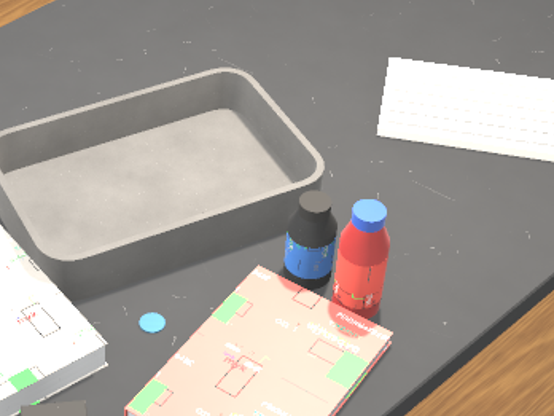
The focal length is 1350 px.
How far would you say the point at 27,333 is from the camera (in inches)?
47.16

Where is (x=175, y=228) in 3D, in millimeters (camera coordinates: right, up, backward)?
(-95, -20, -1276)

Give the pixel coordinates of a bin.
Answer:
(150, 180)

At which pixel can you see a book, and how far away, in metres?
(260, 381), 1.199 metres

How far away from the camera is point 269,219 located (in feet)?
4.387

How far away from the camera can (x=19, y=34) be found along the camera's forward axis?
1.575m

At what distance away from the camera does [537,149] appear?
1.458 metres

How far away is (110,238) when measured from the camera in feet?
4.371

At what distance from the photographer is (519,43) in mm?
1620

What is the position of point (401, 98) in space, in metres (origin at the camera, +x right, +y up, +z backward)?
(0.137, 0.121, -1.503)

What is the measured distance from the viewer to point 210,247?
4.330ft

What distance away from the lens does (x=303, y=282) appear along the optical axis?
4.260ft
